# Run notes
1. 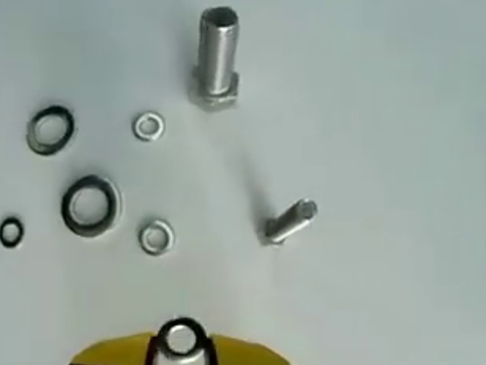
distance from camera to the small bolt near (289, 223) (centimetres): 15.4
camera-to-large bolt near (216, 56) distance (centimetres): 16.5
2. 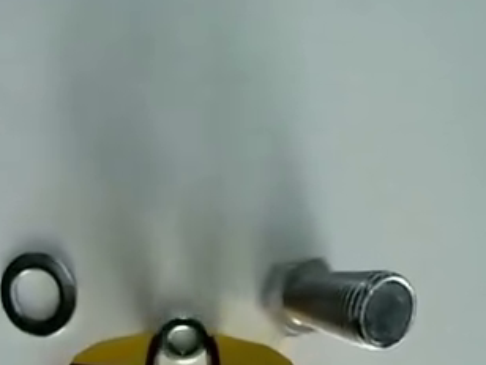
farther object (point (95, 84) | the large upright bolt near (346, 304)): point (95, 84)
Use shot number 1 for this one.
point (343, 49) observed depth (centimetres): 24.3
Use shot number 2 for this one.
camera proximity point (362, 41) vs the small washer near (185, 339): small washer near (185, 339)
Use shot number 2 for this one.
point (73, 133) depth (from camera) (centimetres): 13.0
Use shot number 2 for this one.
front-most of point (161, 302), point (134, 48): point (161, 302)
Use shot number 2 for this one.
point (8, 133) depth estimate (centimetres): 12.4
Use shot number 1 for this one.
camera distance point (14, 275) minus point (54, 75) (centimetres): -4.4
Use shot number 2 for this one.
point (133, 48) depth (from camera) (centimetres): 14.6
